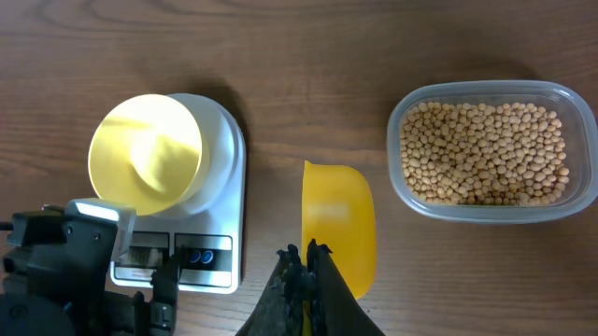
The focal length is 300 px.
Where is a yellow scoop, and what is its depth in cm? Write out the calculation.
Location: (338, 220)
Edges: (302, 229), (376, 230)
Span in the image = sqrt((376 - 302)^2 + (230 - 229)^2) = 74 px
Actual span: about 2.8 cm
Depth = focal length * actual span / span in the image = 300 * 2.8 / 74 = 11.4 cm
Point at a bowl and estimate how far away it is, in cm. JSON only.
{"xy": [146, 152], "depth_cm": 33.5}
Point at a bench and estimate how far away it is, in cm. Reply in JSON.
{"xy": [308, 56], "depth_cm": 37.0}
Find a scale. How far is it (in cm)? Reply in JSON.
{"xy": [229, 168], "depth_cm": 32.2}
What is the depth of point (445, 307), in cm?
29.9
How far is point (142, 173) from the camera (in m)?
0.332
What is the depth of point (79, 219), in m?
0.209
